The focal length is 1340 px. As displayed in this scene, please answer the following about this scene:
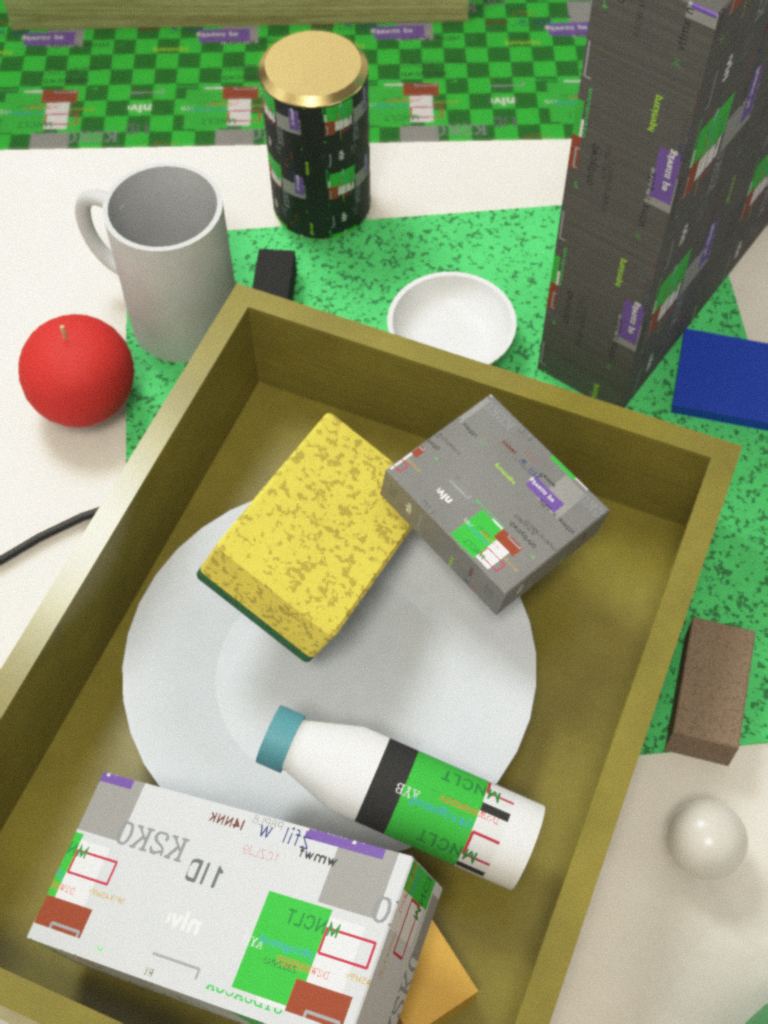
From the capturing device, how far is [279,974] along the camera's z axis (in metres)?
0.561

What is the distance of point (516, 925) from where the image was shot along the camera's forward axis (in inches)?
25.98

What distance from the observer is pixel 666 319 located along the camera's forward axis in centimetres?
79.2

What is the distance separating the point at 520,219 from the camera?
90.5 cm

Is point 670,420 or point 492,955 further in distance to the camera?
point 670,420

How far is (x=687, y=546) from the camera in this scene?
687 millimetres

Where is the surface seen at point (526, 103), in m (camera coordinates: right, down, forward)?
(0.204, -0.585, 1.924)

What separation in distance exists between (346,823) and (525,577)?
0.152 m

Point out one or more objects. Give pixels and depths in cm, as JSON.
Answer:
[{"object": "box", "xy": [237, 909], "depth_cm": 58.3}, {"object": "bottle", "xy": [406, 794], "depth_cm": 62.4}]

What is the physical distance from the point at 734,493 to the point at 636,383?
89mm

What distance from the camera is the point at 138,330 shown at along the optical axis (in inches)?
32.87

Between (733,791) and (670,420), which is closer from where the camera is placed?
(733,791)

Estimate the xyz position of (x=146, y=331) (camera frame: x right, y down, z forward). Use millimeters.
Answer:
(-146, -111, 827)

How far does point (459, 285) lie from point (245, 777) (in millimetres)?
346

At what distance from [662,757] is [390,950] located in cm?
21.5

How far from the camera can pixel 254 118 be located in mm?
1912

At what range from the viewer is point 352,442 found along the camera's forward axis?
0.723 metres

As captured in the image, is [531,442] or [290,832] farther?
[531,442]
